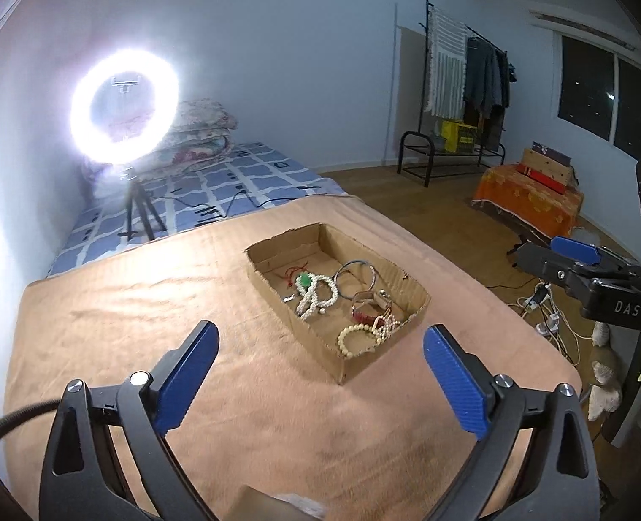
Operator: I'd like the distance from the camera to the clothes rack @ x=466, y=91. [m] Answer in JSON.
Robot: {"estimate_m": 1.641}
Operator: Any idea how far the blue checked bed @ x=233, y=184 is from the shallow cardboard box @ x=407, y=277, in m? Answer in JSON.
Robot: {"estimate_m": 0.725}
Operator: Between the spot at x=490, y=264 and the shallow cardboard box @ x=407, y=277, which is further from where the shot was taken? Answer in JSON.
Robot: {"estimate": "spot at x=490, y=264"}
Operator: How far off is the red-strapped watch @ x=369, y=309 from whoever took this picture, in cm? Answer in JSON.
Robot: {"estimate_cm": 39.0}
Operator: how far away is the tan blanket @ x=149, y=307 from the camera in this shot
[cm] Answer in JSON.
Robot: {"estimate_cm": 37.6}
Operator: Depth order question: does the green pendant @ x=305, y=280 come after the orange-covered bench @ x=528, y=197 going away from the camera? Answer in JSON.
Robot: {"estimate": false}
